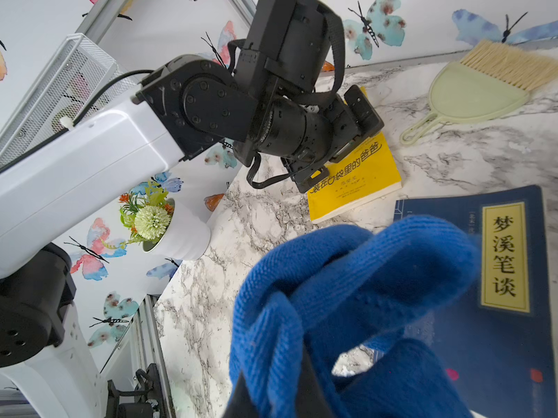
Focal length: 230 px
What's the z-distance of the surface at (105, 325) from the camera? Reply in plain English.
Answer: From the lens, the surface at (105, 325) is about 62.1 cm away.
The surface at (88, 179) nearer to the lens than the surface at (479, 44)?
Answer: Yep.
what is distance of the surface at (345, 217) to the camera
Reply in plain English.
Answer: Seen from the camera, the surface at (345, 217) lies at a depth of 36.9 cm.
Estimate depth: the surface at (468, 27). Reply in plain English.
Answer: In this image, the depth of the surface at (468, 27) is roughly 36.2 cm.
